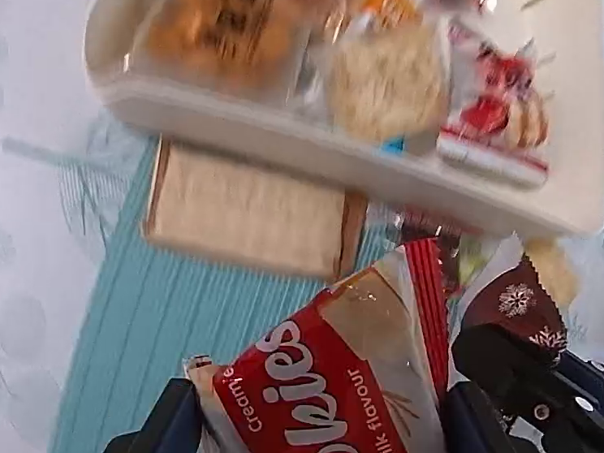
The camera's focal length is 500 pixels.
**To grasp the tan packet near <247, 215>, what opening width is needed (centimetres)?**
Around 5.7 cm, I'd say.

